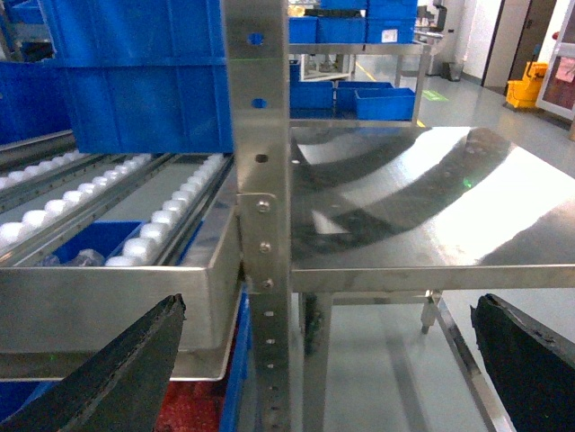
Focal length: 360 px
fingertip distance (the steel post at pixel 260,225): 266 millimetres
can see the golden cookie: no
